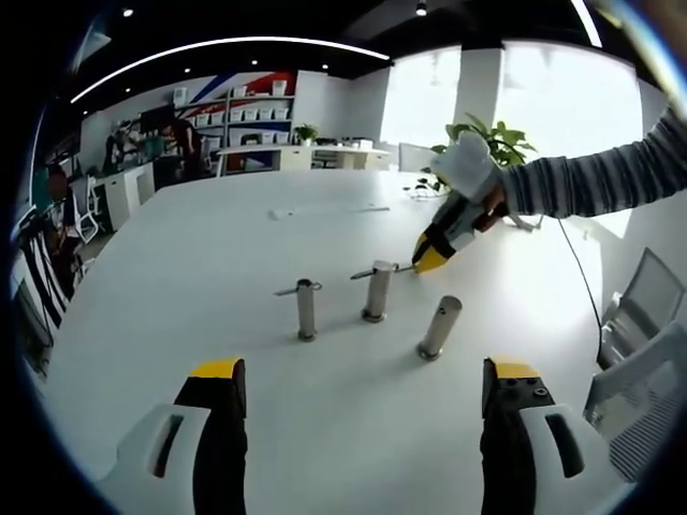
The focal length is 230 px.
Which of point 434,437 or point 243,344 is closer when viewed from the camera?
point 434,437

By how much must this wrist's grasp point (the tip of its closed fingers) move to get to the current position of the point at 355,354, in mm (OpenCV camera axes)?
(-6, 25, 81)

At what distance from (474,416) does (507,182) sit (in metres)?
0.26

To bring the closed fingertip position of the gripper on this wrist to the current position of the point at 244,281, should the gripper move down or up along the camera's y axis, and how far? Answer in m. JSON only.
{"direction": "up", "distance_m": 0.035}

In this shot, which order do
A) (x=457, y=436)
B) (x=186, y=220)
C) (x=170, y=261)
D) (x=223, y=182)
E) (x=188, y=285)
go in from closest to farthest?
(x=457, y=436) → (x=188, y=285) → (x=170, y=261) → (x=186, y=220) → (x=223, y=182)

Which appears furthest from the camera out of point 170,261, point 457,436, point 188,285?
point 170,261

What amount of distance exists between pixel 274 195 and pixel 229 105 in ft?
16.36

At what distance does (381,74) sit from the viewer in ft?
11.55

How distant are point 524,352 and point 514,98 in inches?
114.27

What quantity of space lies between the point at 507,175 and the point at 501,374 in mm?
251

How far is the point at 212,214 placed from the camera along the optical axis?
1.451 feet

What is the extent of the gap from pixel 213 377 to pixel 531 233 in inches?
36.20

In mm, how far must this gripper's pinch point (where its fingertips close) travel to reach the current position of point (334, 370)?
75

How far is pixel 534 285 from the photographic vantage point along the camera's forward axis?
33.7 centimetres

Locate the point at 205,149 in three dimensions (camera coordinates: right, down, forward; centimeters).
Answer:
(-327.8, -241.5, 359.4)

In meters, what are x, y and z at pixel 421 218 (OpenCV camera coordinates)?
(0.156, -0.112, 0.550)

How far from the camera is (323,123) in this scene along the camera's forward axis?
4646 millimetres

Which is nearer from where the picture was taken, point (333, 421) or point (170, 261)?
point (333, 421)

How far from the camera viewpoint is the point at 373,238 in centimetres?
40.9

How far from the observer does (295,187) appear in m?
0.69

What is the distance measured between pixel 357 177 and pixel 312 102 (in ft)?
16.02

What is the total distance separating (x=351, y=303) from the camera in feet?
0.84

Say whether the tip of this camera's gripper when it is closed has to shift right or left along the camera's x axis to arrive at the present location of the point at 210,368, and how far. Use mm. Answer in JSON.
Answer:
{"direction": "left", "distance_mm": 70}

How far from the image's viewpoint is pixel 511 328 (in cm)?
23.8

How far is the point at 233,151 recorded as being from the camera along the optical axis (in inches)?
97.37

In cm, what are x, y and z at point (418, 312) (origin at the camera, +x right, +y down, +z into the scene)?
(6.9, 5.8, 25.4)

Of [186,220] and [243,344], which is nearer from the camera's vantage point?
[243,344]
